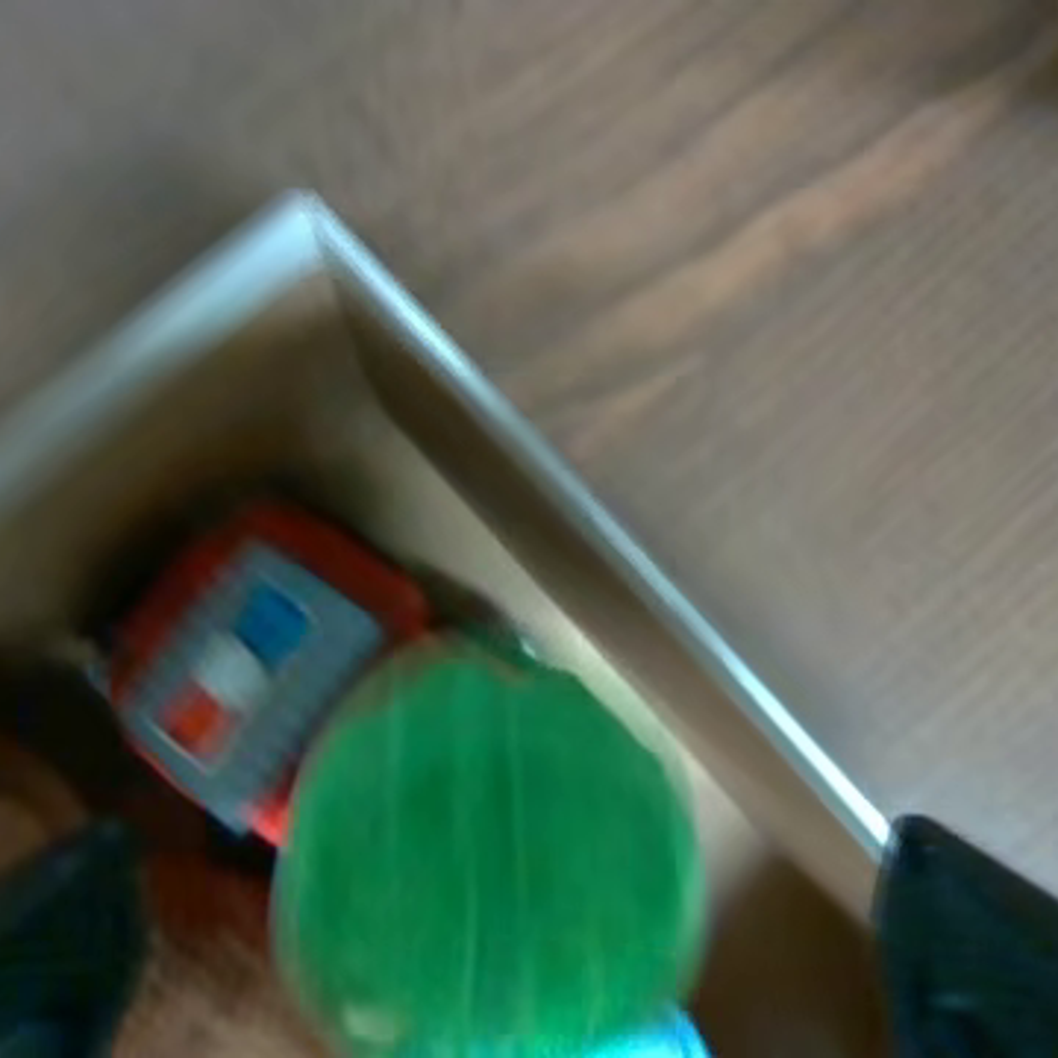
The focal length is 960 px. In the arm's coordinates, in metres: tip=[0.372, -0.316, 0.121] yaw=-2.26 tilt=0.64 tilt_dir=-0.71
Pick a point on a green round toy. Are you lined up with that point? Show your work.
Green round toy: pixel (492, 877)
Spot straight below the gripper: (483, 842)
Gap right in the image: about 0.001 m
Gap up in the image: about -0.003 m
Image right, in the arm's axes = (cos(yaw), sin(yaw)) = (cos(-2.26), sin(-2.26)) = (-0.636, -0.772)
Image up, in the arm's axes = (-sin(yaw), cos(yaw)) = (0.772, -0.636)
Move = gap right * image right + gap up * image up = 0.001 * (-0.636, -0.772) + (-0.003) * (0.772, -0.636) = (-0.003, 0.001) m
Goal = tip + move = (0.372, -0.316) + (-0.003, 0.001) = (0.369, -0.315) m
Length of the move = sqrt((-0.003)^2 + 0.001^2) = 0.003 m
Lined up (within 0.02 m)? 0.003 < 0.02, so yes
